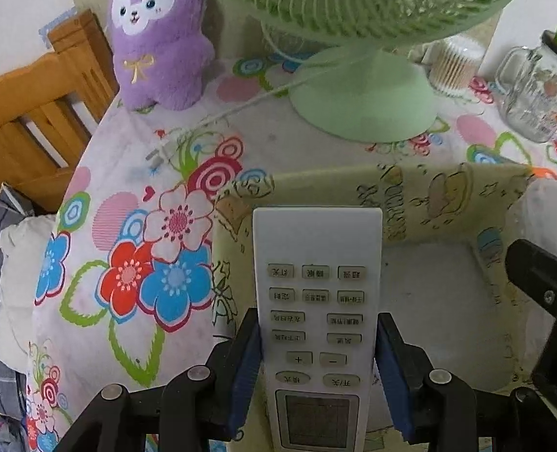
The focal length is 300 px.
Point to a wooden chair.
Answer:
(20, 128)

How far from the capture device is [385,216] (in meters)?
0.17

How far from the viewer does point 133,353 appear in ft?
0.68

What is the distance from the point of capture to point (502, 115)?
0.29 m

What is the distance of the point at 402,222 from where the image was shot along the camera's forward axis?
0.586 ft

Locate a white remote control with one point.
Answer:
(317,319)

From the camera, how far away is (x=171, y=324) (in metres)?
0.22

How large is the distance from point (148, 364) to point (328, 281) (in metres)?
0.18

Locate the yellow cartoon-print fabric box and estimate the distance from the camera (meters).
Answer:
[435,186], 0.153 meters

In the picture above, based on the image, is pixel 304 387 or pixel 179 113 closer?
pixel 304 387

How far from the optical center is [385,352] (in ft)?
0.28

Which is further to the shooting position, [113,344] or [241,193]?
[113,344]

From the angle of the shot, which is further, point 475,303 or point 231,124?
point 231,124

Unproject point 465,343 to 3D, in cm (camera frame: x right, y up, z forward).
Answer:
(13.5, -8.6, 17.6)

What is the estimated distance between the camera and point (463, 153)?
0.27 metres

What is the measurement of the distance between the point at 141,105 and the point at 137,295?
9.53 inches

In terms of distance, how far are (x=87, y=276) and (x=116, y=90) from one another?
0.30 metres

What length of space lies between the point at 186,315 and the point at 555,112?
1.441ft

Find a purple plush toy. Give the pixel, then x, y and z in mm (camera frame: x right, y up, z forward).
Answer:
(156, 27), at (-135, 209, 247)

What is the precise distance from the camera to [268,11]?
16.9 centimetres

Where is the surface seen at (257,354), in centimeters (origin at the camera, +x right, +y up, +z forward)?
(-0.8, -4.5, 9.8)
